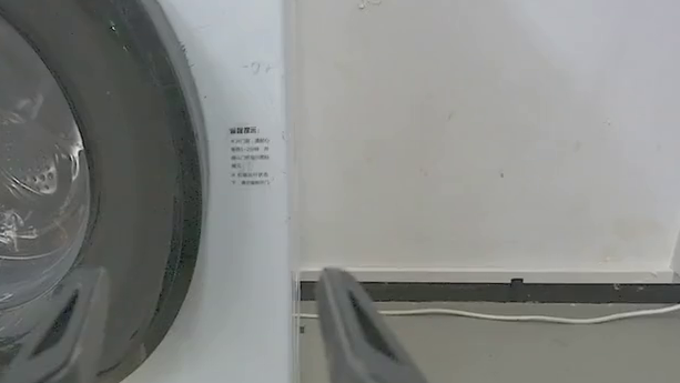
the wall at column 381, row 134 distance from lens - 0.987 m
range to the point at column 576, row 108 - 0.996 m
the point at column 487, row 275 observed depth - 1.084 m
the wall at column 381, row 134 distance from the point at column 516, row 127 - 0.213 m
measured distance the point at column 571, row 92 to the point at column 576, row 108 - 0.027 m
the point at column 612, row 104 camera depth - 0.999 m
